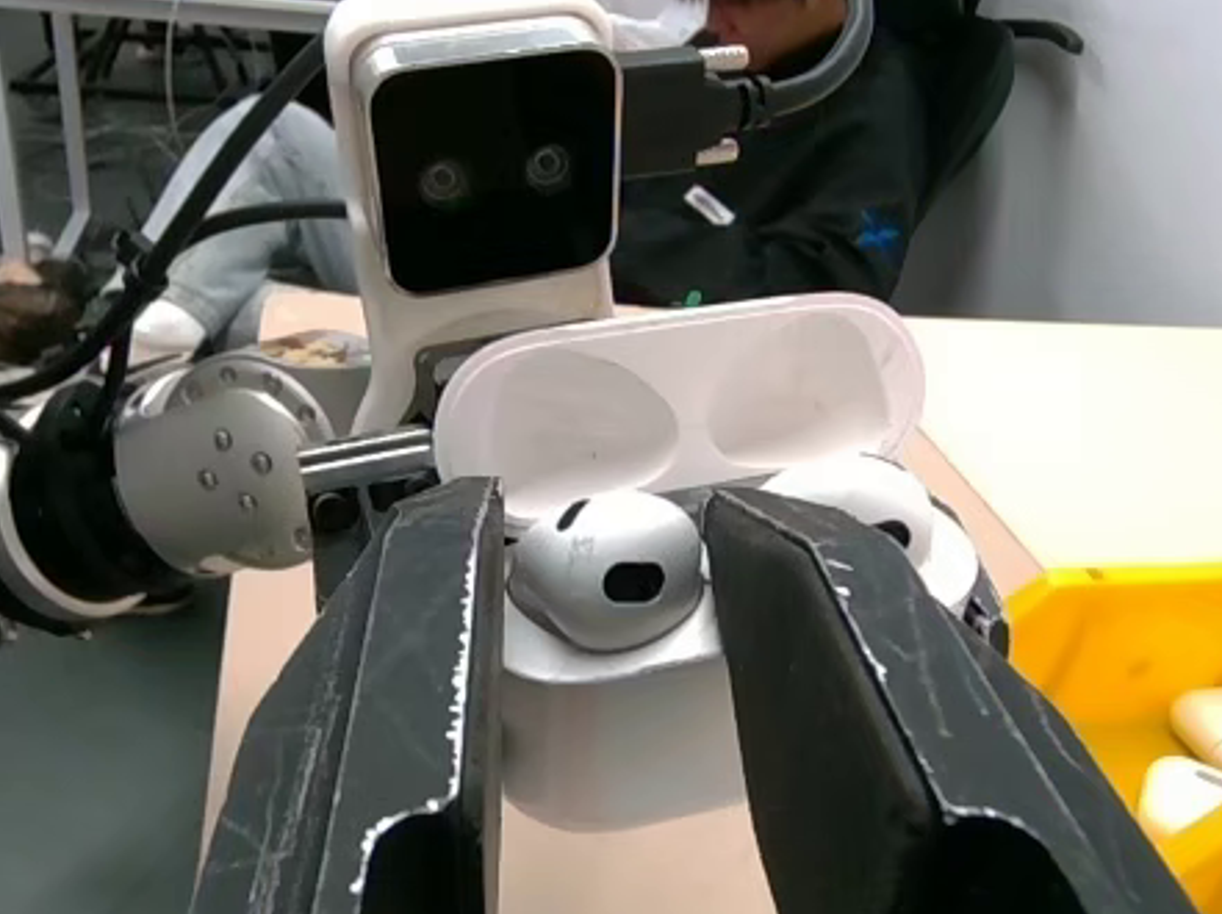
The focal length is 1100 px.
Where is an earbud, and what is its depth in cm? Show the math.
Position in the image: (608, 571)
Edges: (606, 494), (606, 649)
Span in the image = 649 − 494 = 155 px
Actual span ≈ 1.6 cm
Depth = focal length × actual span / span in the image = 1100 × 1.6 / 155 = 11.4 cm
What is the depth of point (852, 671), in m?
0.067
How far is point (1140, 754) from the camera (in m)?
0.420
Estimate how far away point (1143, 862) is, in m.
0.058
